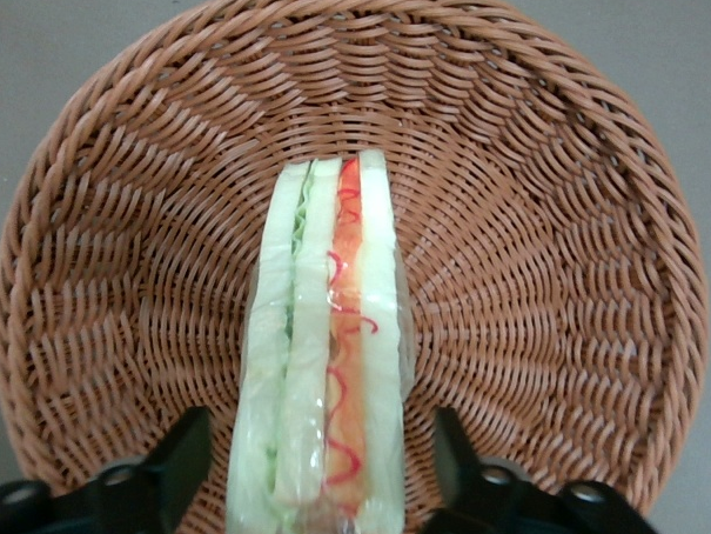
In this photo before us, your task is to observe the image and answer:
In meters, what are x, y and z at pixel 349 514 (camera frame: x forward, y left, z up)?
(0.117, 0.002, -0.064)

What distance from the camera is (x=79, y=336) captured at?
0.207 metres

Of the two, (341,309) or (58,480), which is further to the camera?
(58,480)

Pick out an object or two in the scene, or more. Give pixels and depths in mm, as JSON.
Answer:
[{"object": "sandwich", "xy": [327, 352], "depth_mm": 135}]

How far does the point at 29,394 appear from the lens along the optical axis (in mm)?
190

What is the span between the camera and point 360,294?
147mm

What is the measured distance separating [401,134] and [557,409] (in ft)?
0.519

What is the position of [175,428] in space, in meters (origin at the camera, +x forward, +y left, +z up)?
(0.134, 0.053, -0.048)

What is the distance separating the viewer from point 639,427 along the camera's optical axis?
19.8cm

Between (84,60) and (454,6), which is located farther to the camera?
(84,60)

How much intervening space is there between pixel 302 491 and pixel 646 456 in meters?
0.161

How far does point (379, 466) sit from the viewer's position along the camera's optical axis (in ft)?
0.403

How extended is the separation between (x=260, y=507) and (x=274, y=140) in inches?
6.26

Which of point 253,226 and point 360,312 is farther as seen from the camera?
point 253,226

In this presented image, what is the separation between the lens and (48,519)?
10.1 cm

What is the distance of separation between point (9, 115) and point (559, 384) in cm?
30.5

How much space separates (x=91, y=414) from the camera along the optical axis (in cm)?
20.8

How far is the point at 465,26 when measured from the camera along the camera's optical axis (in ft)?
0.564
